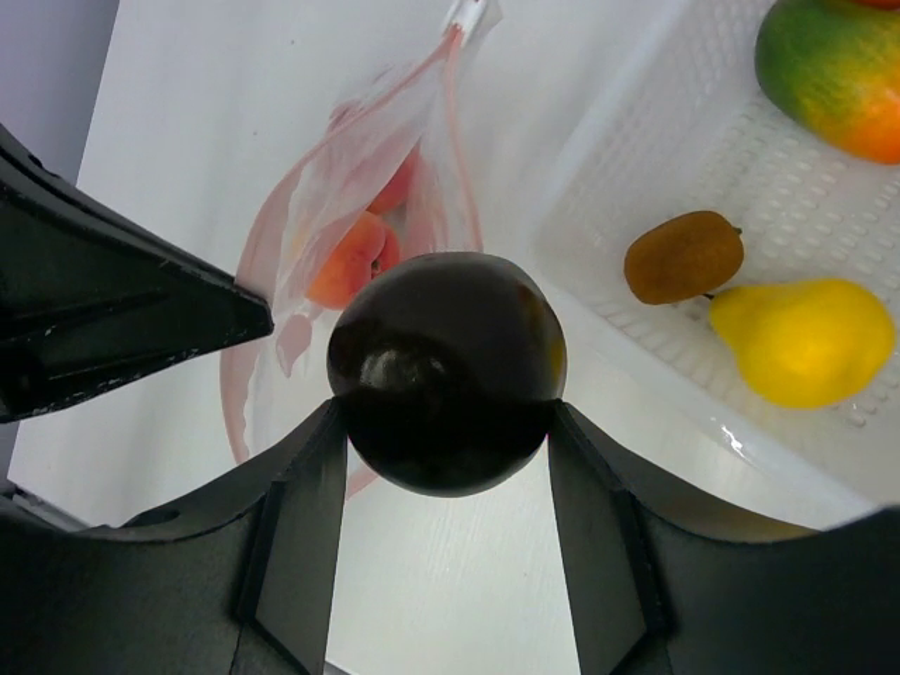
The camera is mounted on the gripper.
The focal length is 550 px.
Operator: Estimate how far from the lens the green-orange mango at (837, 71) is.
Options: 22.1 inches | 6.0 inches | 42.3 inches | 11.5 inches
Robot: 11.5 inches
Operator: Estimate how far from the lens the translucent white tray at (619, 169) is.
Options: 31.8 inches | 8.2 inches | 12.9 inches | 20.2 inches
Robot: 12.9 inches
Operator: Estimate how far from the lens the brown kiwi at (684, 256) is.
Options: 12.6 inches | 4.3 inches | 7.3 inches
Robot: 12.6 inches
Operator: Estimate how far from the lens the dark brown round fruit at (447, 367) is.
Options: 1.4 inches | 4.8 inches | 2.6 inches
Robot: 4.8 inches
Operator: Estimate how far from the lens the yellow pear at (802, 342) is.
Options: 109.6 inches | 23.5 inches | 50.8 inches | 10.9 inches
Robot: 10.9 inches
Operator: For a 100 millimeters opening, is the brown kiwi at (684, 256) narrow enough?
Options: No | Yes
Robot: Yes
